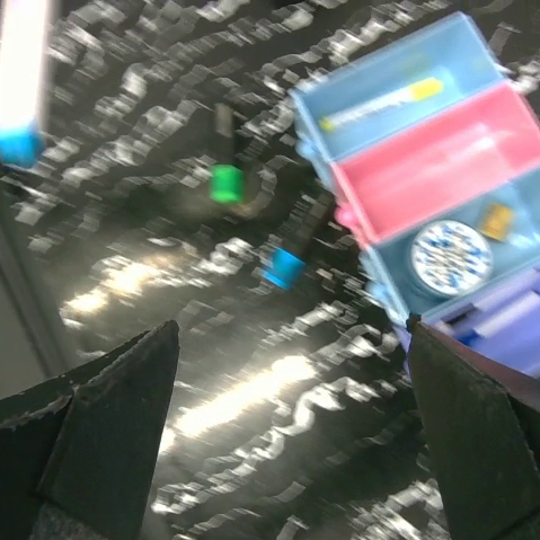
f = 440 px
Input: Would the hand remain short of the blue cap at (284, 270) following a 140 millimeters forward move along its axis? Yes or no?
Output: yes
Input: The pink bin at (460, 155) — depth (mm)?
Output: 434 millimeters
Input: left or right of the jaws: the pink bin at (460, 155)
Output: right
